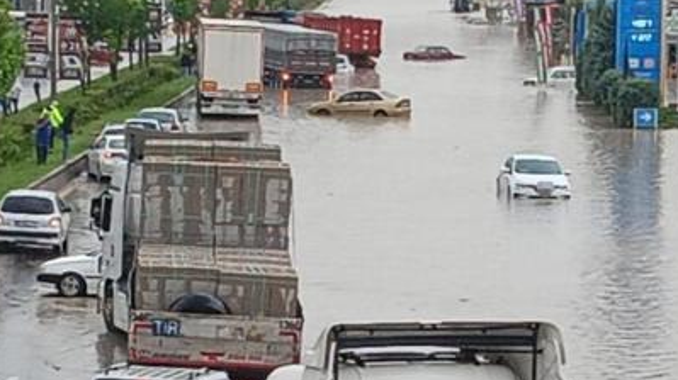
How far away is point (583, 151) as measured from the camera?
7005 cm

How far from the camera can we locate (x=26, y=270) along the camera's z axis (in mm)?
43470

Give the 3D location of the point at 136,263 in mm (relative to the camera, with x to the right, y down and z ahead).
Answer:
(-2498, 915, 32533)

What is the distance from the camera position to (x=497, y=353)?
17.5m

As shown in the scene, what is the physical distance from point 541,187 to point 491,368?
3917 cm

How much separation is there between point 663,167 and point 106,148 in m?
15.1

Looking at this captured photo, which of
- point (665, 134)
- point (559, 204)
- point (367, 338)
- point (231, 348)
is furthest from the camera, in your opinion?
point (665, 134)

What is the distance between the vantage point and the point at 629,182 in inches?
2408

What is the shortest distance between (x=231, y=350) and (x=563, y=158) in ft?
130

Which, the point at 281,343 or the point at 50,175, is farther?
the point at 50,175

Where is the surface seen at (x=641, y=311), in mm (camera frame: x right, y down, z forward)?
(4563, 1832, 39456)

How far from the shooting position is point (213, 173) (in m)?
34.7

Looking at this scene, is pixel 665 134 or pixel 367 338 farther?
pixel 665 134

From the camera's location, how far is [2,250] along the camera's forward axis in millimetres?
45534

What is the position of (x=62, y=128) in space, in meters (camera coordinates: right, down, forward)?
(-6.62, -1.48, 63.14)

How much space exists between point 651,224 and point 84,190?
13.0 meters

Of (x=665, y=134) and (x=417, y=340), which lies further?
(x=665, y=134)

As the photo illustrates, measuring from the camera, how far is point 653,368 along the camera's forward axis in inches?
1332

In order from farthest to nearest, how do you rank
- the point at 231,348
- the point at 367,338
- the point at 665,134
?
the point at 665,134 → the point at 231,348 → the point at 367,338

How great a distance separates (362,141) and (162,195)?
125 ft

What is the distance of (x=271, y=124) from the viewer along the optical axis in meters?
78.2

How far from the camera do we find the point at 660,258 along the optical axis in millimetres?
46250

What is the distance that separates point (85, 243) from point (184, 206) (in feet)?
43.1
